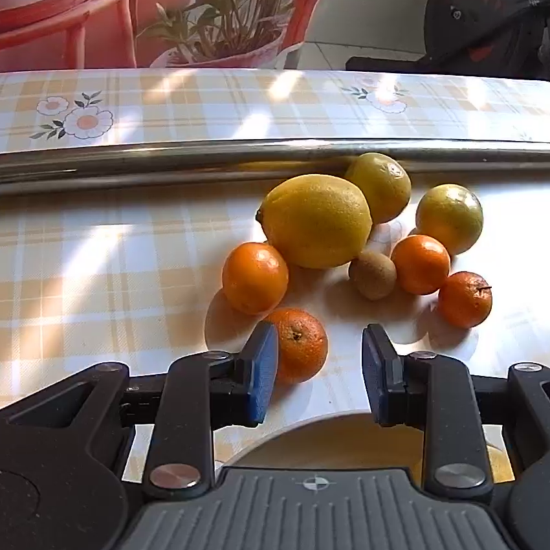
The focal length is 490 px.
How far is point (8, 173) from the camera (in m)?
0.25
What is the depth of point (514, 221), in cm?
38.0
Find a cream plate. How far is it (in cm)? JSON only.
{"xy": [327, 435], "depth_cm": 20.5}
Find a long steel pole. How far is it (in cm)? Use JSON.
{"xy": [197, 164], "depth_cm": 30.1}
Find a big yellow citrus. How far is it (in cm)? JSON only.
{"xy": [315, 220], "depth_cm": 26.6}
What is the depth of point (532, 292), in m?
0.33
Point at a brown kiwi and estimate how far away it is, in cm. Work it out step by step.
Pixel: (373, 275)
Endpoints: (362, 252), (384, 297)
Size in the image = sqrt((384 - 362)**2 + (297 - 252)**2) = 50 px
Actual size ~ 3.0 cm
Distance = focal length * actual size / size in the image = 490 * 3.0 / 50 = 29.4 cm
